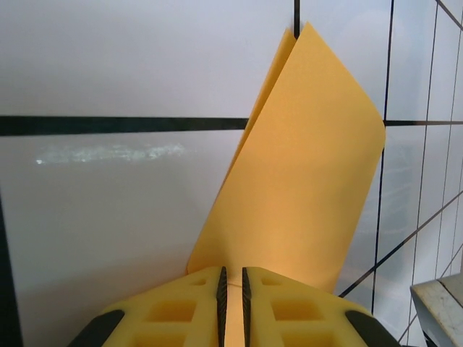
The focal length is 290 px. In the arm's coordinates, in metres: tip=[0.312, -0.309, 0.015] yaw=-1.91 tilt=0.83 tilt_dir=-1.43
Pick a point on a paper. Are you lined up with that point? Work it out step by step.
Paper: pixel (285, 213)
Where the gripper would land, going straight down: (222, 273)
Offset right in the picture ≈ 0.034 m
Offset up in the picture ≈ 0.015 m
Picture right, in the arm's axes = (cos(yaw), sin(yaw)) = (cos(-1.91), sin(-1.91)) = (-0.333, -0.943)
Picture up, in the arm's axes = (-sin(yaw), cos(yaw)) = (0.943, -0.333)
Move = offset right × picture right + offset up × picture up = 0.034 × (-0.333, -0.943) + 0.015 × (0.943, -0.333) = (0.003, -0.037) m
Target = tip + move = (0.312, -0.309) + (0.003, -0.037) = (0.315, -0.346) m
Length of the move = √(0.003² + (-0.037)²) = 0.037 m
Lined up (within 0.02 m)? 0.037 ≥ 0.02, so no
